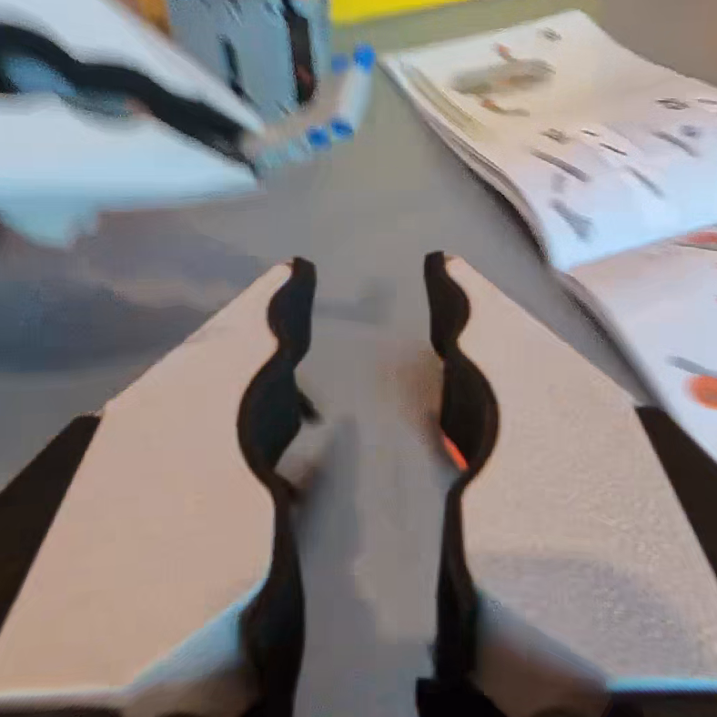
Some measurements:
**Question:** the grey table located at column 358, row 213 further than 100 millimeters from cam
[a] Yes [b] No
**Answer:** [a] Yes

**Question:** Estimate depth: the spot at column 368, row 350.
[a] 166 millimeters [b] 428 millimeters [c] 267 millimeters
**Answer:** [c] 267 millimeters

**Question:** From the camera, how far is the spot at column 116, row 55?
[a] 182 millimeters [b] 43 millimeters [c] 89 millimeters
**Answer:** [a] 182 millimeters

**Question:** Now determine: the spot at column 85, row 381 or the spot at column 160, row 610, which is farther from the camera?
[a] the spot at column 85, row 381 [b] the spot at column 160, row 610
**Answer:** [a] the spot at column 85, row 381

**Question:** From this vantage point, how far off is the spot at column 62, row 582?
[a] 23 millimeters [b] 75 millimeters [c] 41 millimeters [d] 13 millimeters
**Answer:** [b] 75 millimeters

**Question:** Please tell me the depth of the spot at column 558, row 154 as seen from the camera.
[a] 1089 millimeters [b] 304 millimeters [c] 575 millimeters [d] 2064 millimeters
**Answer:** [b] 304 millimeters

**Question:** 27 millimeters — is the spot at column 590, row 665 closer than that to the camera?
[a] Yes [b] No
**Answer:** [b] No

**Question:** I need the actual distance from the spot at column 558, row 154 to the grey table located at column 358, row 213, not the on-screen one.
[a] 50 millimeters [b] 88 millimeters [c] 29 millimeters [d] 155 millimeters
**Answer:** [b] 88 millimeters

